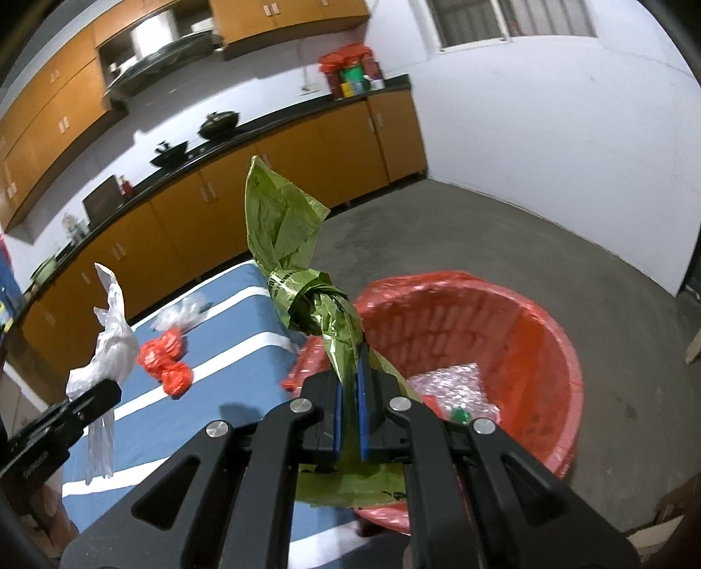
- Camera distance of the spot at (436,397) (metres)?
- Estimated at 0.34 metres.
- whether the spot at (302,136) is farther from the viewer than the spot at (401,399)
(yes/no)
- yes
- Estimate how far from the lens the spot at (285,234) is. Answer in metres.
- Depth: 0.13 metres.
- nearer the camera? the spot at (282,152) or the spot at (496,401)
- Going with the spot at (496,401).
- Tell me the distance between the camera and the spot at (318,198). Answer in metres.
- That's 1.74 metres.
